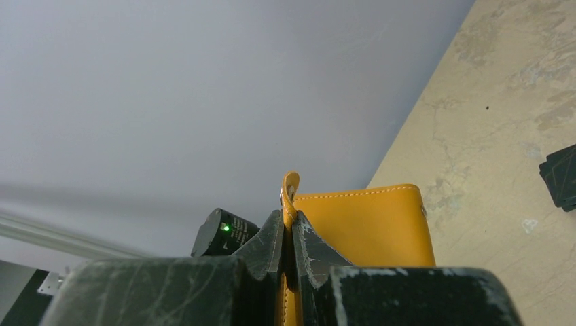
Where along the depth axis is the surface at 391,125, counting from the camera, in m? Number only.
0.67
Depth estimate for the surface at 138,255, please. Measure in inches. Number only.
27
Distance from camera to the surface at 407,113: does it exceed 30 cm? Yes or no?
Yes.
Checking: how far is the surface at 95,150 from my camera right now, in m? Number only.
0.59
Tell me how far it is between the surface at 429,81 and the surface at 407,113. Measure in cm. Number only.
9
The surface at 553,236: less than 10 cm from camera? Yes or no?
No.
